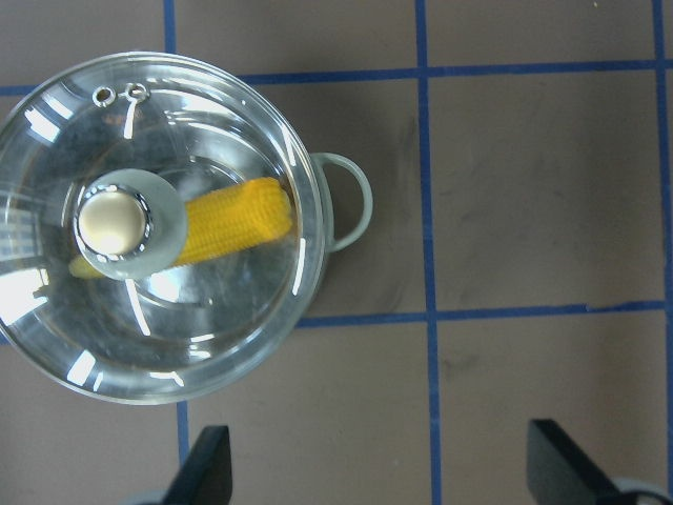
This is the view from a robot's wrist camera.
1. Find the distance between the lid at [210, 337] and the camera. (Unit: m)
0.404 m
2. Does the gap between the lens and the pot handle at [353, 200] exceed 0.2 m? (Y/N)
Y
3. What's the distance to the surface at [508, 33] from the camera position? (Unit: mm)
458 mm
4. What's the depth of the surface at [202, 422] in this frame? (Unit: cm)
45.4 cm
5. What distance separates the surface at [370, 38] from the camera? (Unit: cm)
45.6 cm
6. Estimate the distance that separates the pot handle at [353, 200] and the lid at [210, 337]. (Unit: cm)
17.7 cm
